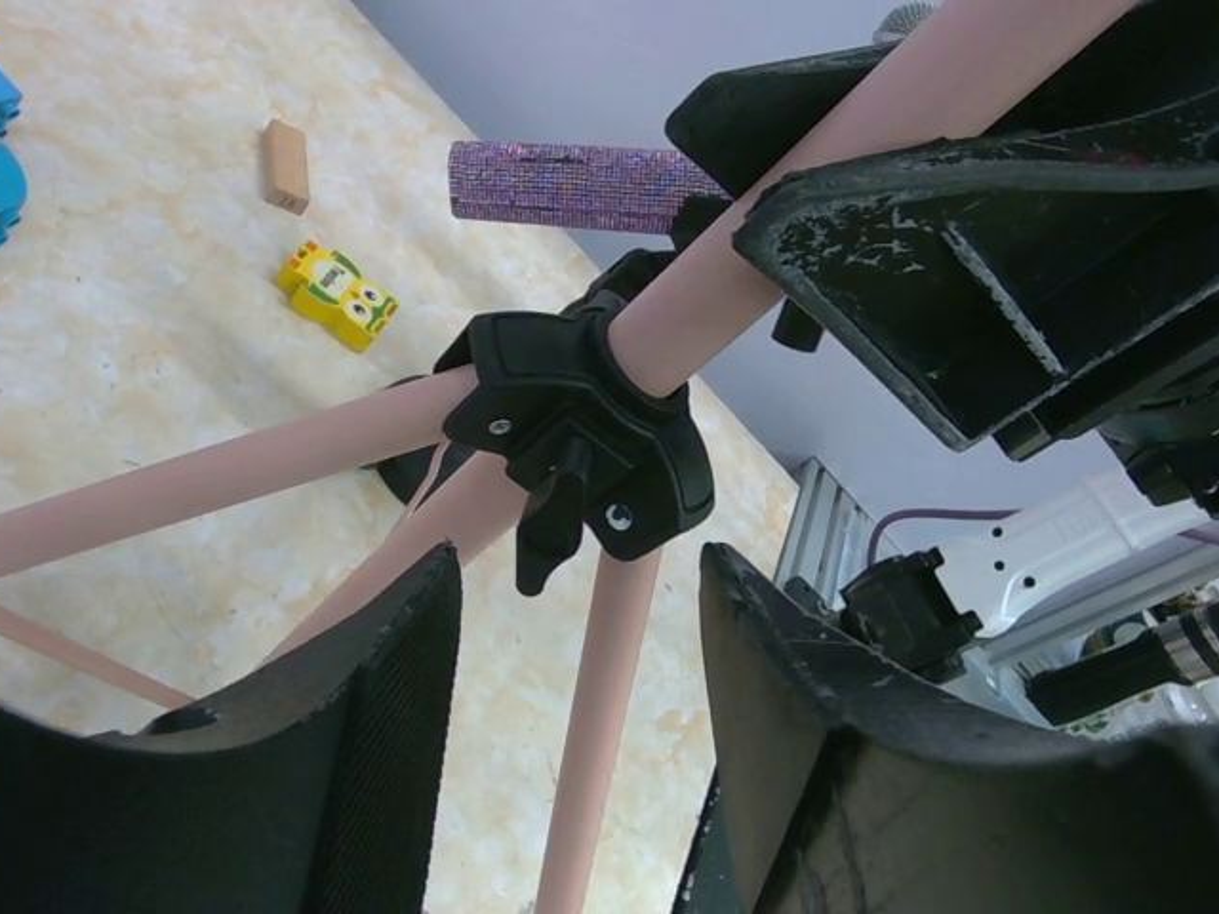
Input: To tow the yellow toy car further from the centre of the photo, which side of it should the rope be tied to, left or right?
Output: Left
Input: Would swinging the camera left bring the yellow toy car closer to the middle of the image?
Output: Yes
